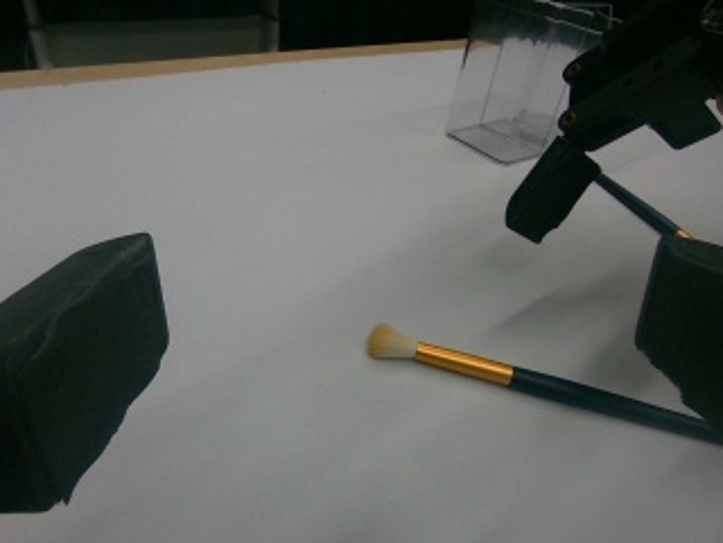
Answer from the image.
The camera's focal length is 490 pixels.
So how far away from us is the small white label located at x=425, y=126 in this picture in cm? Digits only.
not visible
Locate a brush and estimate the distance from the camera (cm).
x=523, y=376, 17.7 centimetres
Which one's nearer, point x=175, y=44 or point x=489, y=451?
point x=489, y=451
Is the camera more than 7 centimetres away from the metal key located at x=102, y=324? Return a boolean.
not in frame
